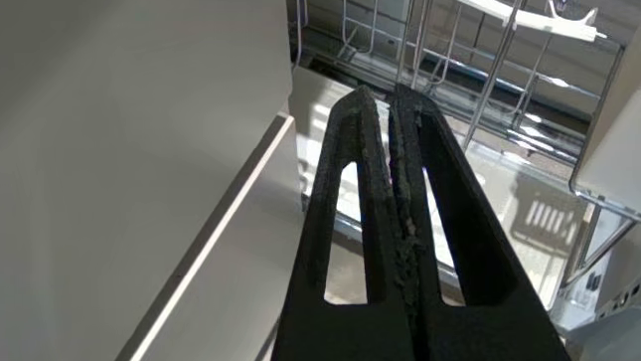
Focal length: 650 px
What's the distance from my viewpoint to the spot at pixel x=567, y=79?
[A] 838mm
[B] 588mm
A

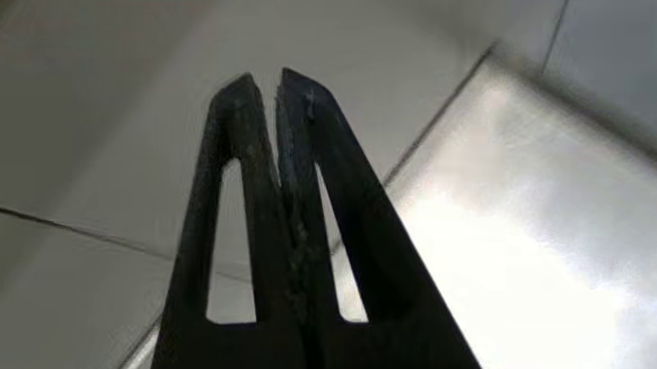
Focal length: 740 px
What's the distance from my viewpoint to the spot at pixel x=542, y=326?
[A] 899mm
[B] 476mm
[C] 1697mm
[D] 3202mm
A

